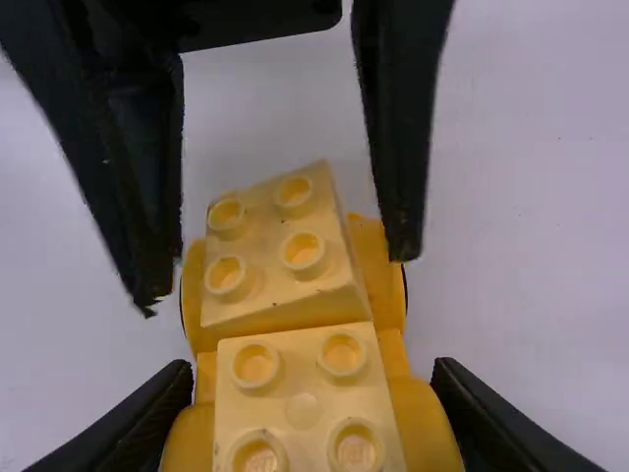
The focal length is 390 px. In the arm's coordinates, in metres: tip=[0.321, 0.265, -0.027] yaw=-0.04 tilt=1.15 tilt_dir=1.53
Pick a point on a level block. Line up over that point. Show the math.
Level block: at (306, 394)
Where the gripper would land: (318, 381)
Gap right in the picture ≈ -0.003 m
Gap up in the picture ≈ -0.012 m
Picture right, in the arm's axes = (cos(yaw), sin(yaw)) = (cos(-0.04), sin(-0.04)) = (0.999, -0.040)
Picture up, in the arm's axes = (-sin(yaw), cos(yaw)) = (0.040, 0.999)
Move = gap right * picture right + gap up * picture up = -0.003 * (0.999, -0.040) + (-0.012) * (0.040, 0.999) = (-0.003, -0.012) m
New position = tip + move = (0.321, 0.265) + (-0.003, -0.012) = (0.318, 0.253) m
Distance to move = sqrt((-0.003)^2 + (-0.012)^2) = 0.012 m
Lined up before the move (within 0.02 m)? 0.012 < 0.02, so yes
